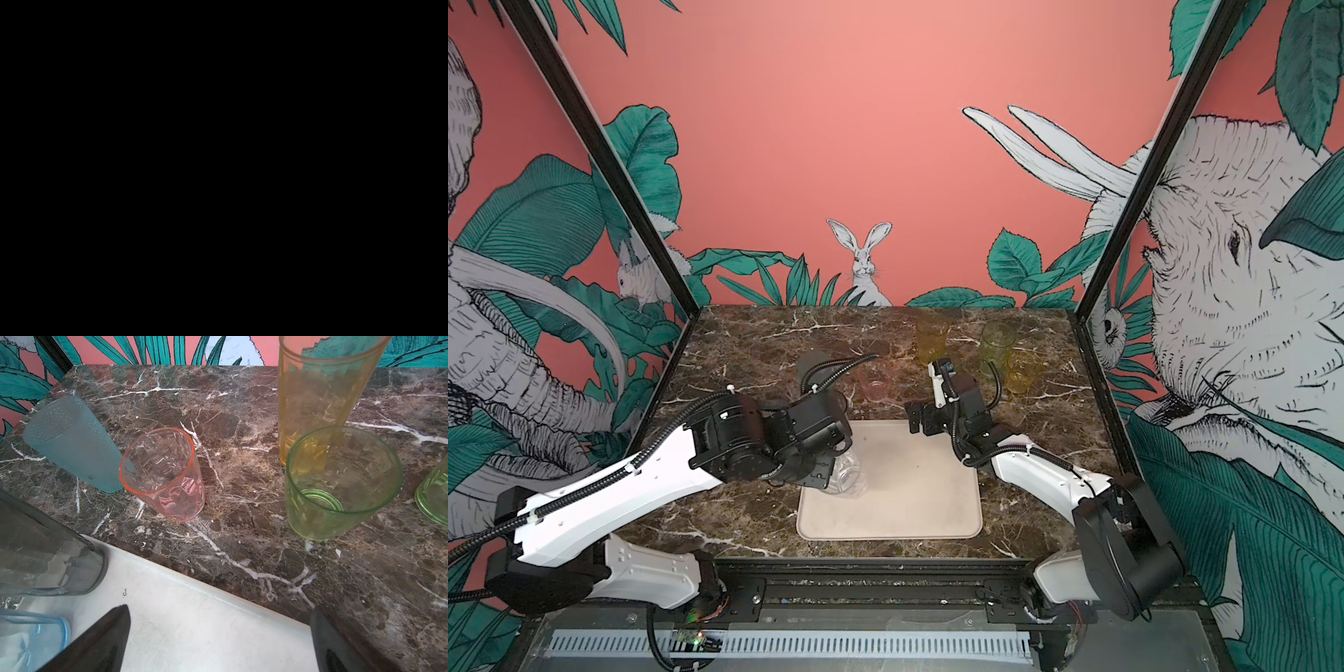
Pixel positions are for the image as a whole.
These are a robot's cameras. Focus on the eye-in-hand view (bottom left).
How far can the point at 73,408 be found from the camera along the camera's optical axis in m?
0.235

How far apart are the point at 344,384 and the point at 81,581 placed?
31.9 centimetres

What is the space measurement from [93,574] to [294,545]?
245 millimetres

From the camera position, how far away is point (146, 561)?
0.230 meters

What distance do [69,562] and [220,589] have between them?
16.4cm

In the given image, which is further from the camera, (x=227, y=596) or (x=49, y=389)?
(x=49, y=389)

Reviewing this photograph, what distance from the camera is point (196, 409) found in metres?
0.369

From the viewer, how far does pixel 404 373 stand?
31.7 cm

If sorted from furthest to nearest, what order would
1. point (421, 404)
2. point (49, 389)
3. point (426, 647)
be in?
point (49, 389), point (421, 404), point (426, 647)

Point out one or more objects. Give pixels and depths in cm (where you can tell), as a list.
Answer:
- short green glass (339, 482)
- pink glass (164, 475)
- teal glass (74, 442)
- table (360, 568): 20.1 cm
- tall amber glass (322, 393)

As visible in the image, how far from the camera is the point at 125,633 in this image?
89 mm

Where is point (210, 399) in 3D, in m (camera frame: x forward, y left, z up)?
(0.375, 0.026, 0.191)

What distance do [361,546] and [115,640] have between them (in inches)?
9.38

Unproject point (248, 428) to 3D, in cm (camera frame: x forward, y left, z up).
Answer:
(32.2, -4.1, 11.8)

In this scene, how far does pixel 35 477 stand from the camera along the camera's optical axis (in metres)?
0.365

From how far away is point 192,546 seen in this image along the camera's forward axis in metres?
0.243

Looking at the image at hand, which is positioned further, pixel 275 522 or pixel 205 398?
pixel 205 398

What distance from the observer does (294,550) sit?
22.0cm
